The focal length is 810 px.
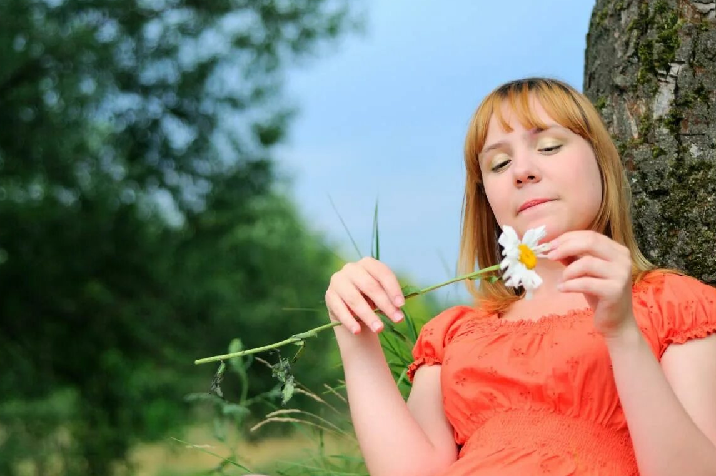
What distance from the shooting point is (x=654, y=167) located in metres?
1.82

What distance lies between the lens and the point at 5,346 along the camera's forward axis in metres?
6.53

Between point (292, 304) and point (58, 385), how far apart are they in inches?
106

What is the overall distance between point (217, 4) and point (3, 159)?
2.13 metres

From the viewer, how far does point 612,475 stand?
1242 millimetres

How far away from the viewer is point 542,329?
140 cm

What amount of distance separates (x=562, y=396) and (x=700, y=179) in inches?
28.4

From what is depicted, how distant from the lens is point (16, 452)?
6.46 m

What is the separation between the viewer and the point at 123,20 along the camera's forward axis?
6.33 meters

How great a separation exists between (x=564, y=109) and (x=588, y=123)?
53mm

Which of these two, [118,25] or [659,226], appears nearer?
[659,226]

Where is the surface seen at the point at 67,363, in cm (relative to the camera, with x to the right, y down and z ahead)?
(-248, 107, 694)

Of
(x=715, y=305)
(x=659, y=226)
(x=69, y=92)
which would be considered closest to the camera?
(x=715, y=305)

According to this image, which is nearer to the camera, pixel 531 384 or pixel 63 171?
pixel 531 384

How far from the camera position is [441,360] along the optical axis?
1.56m

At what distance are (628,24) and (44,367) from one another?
5.95 m

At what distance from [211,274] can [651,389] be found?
615 centimetres

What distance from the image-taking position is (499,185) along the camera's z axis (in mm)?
1446

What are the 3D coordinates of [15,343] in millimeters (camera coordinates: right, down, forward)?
(-2782, 858, 6603)

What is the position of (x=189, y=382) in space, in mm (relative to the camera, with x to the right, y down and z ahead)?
(-1530, 1314, 7400)

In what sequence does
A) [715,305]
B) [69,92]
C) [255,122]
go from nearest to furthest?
[715,305], [69,92], [255,122]

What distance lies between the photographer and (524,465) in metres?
1.24

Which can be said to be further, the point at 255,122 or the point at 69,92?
the point at 255,122
